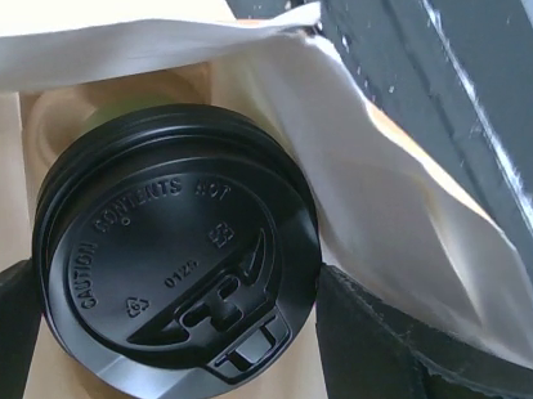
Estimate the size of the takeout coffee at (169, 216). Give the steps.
Actual size ≈ 8.6 cm
Edges: (146, 108), (209, 397)
Size in pixels = sqrt((209 - 146)^2 + (397 - 108)^2) = 296 px
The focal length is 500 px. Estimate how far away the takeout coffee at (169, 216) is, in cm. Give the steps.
Depth = focal length * actual size / size in pixels = 500 * 8.6 / 296 = 14.5 cm
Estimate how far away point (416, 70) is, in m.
0.31
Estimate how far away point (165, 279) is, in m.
0.14
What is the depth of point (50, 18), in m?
0.32
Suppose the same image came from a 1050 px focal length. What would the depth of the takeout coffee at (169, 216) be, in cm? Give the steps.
Depth = focal length * actual size / size in pixels = 1050 * 8.6 / 296 = 30.5 cm
